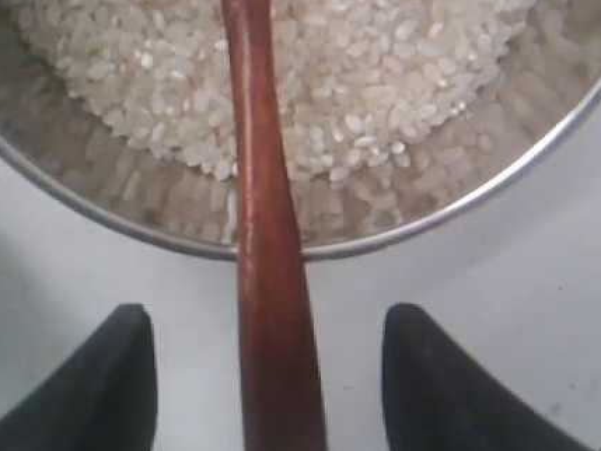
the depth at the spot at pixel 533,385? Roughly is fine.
21 cm
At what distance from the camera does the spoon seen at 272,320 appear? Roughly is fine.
11 cm
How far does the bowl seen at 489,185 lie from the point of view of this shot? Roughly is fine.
12 cm
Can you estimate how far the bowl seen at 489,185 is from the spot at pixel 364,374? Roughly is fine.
9 cm
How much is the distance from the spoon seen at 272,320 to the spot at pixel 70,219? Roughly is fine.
9 cm
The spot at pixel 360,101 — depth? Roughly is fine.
15 cm
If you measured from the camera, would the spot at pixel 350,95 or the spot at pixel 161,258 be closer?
the spot at pixel 350,95
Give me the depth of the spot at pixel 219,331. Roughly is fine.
19 cm
